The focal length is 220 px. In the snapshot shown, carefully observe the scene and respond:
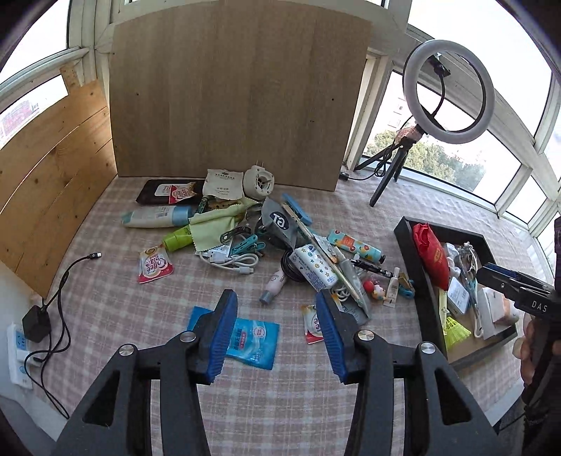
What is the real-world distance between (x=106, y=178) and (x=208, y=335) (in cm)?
55.0

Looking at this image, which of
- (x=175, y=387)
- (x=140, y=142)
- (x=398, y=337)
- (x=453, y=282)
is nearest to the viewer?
(x=175, y=387)

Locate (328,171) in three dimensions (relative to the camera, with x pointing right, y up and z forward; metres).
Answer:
(0.111, 0.145, 0.447)

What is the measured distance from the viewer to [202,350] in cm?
6.8

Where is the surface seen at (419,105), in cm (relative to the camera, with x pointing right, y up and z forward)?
(29.5, 27.4, 31.1)

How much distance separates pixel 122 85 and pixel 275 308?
55.1 centimetres

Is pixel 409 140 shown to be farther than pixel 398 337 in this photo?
Yes

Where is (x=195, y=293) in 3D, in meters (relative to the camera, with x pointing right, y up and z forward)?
(-0.120, -0.081, 0.294)

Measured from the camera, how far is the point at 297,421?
19.9cm

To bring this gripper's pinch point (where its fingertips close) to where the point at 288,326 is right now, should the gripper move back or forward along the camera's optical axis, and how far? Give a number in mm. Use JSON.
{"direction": "forward", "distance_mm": 152}

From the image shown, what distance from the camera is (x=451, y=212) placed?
1.747ft

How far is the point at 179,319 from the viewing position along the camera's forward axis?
10.41 inches

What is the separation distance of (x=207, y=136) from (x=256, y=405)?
0.471 m

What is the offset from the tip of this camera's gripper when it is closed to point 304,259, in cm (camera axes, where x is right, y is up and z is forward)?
(3.9, 0.5, 17.3)

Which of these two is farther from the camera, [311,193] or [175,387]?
[311,193]

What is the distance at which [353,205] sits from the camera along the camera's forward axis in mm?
461

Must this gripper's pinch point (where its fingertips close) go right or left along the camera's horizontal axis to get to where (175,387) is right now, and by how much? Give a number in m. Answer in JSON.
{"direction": "left", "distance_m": 0.031}

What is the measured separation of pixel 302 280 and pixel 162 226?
25.6 centimetres

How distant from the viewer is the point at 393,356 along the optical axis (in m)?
0.067

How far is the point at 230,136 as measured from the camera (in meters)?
0.395

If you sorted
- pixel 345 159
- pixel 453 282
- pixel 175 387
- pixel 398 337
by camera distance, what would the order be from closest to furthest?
pixel 175 387, pixel 398 337, pixel 453 282, pixel 345 159

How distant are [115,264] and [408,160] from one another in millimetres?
814

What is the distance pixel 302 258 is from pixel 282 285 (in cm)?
5.1

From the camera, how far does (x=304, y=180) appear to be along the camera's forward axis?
463mm

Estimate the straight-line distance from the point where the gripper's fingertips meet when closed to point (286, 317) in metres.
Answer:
0.179

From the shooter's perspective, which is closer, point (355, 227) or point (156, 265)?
point (156, 265)

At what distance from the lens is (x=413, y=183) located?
22.96 inches
